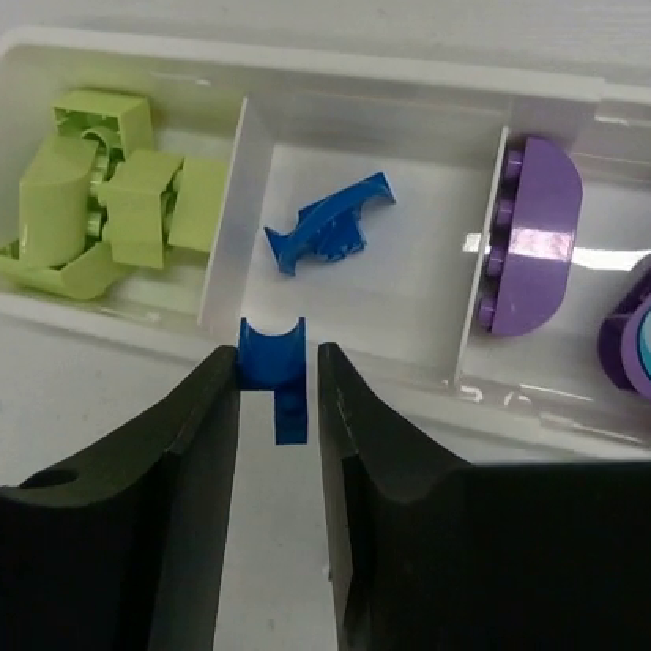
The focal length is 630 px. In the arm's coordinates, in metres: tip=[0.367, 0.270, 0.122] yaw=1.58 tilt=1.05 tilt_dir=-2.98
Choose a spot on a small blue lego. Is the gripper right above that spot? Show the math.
Small blue lego: pixel (273, 368)
Where the gripper would land: (277, 357)
Gap right in the picture ≈ -0.001 m
Gap up in the picture ≈ -0.002 m
Picture right, in the arm's axes = (cos(yaw), sin(yaw)) = (cos(1.58), sin(1.58)) = (-0.009, 1.000)
Picture up, in the arm's axes = (-sin(yaw), cos(yaw)) = (-1.000, -0.009)
Move = gap right × picture right + gap up × picture up = -0.001 × (-0.009, 1.000) + (-0.002) × (-1.000, -0.009) = (0.002, -0.001) m
New position = tip + move = (0.367, 0.270) + (0.002, -0.001) = (0.369, 0.269) m
Distance to move = √(0.002² + (-0.001)²) = 0.002 m
Lined up (within 0.02 m)? 0.002 < 0.02, so yes
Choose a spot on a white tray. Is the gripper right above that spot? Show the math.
White tray: pixel (345, 84)
Where the gripper would land: (277, 357)
Gap right in the picture ≈ 0.012 m
Gap up in the picture ≈ 0.083 m
Picture right, in the arm's axes = (cos(yaw), sin(yaw)) = (cos(1.58), sin(1.58)) = (-0.009, 1.000)
Picture up, in the arm's axes = (-sin(yaw), cos(yaw)) = (-1.000, -0.009)
Move = gap right × picture right + gap up × picture up = 0.012 × (-0.009, 1.000) + 0.083 × (-1.000, -0.009) = (-0.083, 0.011) m
New position = tip + move = (0.367, 0.270) + (-0.083, 0.011) = (0.284, 0.281) m
Distance to move = √((-0.083)² + 0.011²) = 0.084 m
Lined up (within 0.02 m)? 0.084 ≥ 0.02, so no
